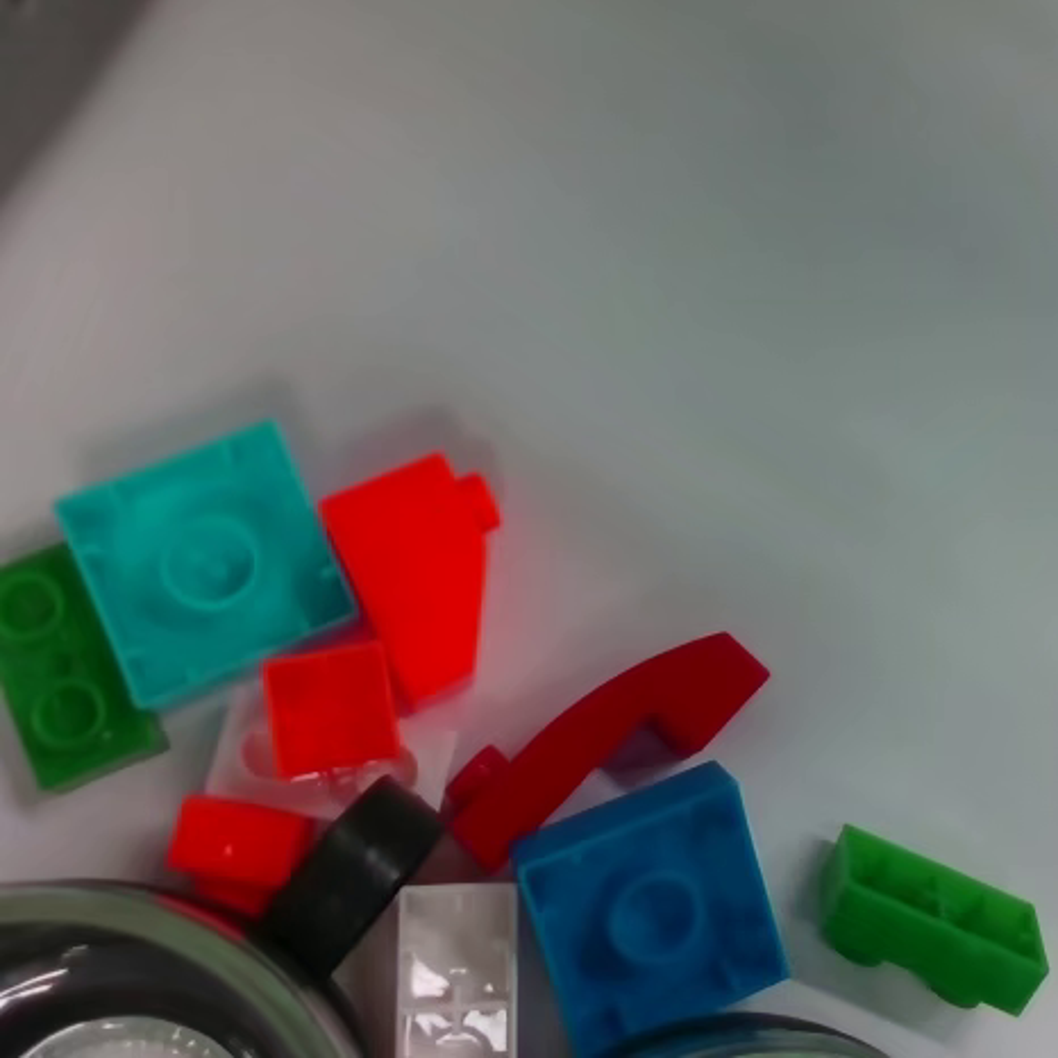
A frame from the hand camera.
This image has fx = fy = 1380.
Prompt: Need to know how long the green block at (900, 909) is before moving on. [cm] Leave out the unit.
Response: 3.3

Prompt: how wide would u say the green block at (900, 909) is
[cm] Leave out the unit.
Response: 1.7

Prompt: how far away is the green block at (900, 909) from the camera in this shot
[cm] Leave out the unit.
Response: 19.5

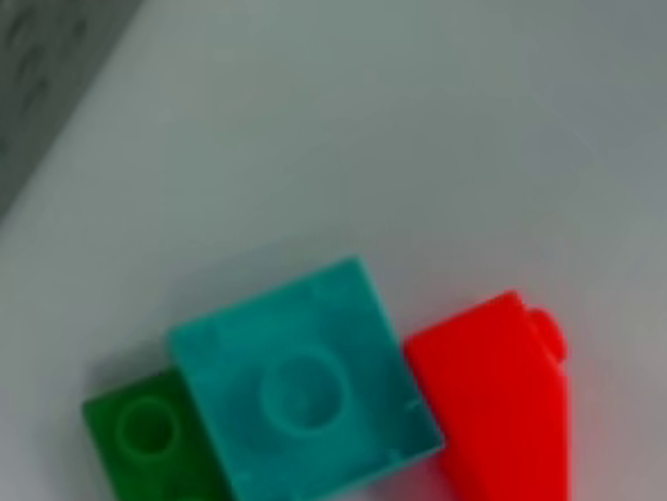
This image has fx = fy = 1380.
Prompt: how wide would u say the teal block at (305, 388) is
[cm] Leave out the unit.
Response: 3.0

Prompt: how far away is the green block at (173, 495) from the camera in this shot
[cm] Leave out the unit.
Response: 19.4

